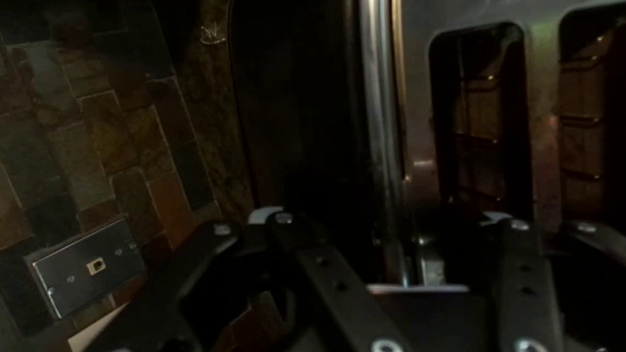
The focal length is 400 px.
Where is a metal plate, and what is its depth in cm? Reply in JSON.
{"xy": [75, 282], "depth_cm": 47.7}
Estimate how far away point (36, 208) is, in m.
0.45
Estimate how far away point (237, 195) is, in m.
0.59
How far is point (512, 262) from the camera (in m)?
0.10
